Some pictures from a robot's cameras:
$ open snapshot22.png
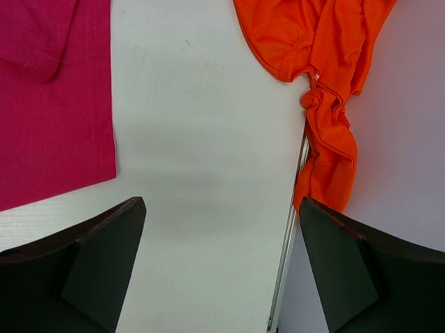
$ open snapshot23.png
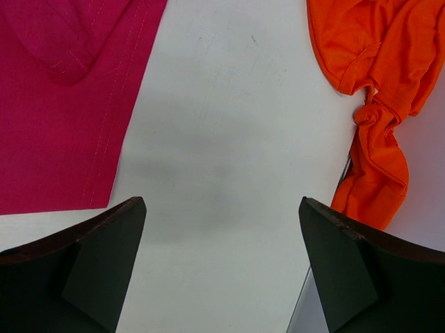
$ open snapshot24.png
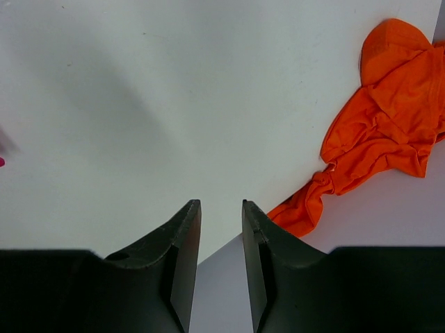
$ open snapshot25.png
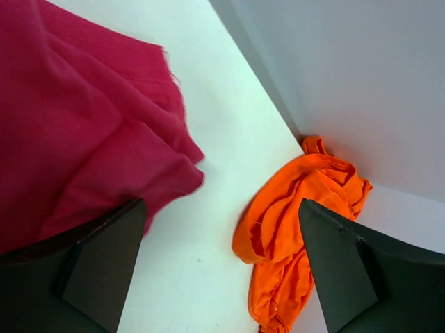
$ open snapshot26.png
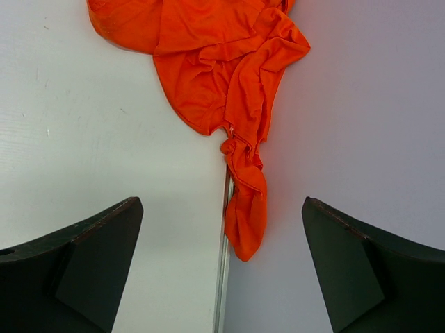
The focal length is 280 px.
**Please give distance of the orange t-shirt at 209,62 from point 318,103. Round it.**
18 cm

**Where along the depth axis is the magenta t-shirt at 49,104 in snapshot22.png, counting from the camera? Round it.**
23 cm

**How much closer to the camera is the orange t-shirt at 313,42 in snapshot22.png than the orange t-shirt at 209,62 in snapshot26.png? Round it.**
7 cm

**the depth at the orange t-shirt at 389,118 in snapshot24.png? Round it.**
48 cm

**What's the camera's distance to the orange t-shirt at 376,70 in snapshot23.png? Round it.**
32 cm

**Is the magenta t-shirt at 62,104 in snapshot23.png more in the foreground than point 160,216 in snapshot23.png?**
Yes

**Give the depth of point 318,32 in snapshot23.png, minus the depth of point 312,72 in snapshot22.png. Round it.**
-7 cm

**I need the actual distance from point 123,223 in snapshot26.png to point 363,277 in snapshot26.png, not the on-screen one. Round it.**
10 cm

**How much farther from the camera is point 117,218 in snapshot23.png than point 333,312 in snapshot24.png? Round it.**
8 cm

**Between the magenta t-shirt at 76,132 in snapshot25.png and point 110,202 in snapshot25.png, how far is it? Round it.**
4 cm

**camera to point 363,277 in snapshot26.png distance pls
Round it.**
8 cm

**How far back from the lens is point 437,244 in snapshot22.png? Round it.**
29 cm

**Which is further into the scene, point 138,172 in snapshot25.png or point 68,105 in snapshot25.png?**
Point 138,172 in snapshot25.png

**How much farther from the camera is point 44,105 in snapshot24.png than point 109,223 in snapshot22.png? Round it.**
13 cm

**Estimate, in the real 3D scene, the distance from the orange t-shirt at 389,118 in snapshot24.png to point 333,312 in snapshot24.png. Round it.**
54 cm

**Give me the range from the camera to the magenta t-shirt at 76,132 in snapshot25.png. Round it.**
12 cm

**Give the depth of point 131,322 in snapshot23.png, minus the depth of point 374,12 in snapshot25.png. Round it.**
11 cm

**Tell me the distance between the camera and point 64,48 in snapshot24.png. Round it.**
22 cm

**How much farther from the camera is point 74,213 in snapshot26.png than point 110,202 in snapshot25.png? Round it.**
19 cm

